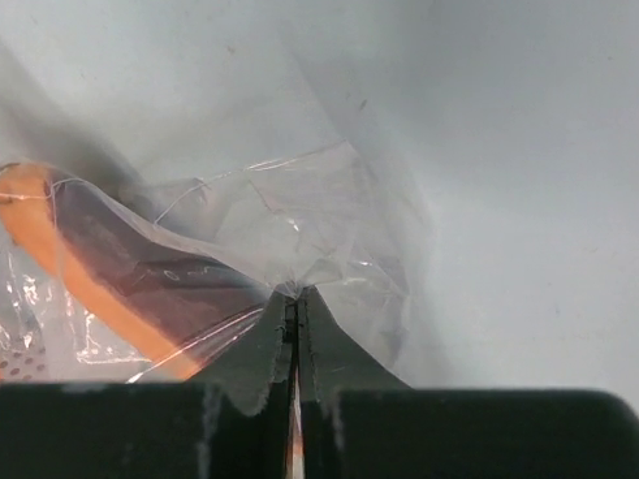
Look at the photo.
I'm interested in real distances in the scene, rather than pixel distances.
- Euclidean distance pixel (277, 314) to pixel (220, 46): 4.2in.
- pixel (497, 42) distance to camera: 5.7in.
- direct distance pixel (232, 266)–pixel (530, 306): 4.6in.
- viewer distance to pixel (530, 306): 7.7in.
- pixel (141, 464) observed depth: 1.2in.
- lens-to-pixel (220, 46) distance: 7.0in.
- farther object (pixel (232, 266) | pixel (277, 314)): Pixel (232, 266).
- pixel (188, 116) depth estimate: 8.0in.
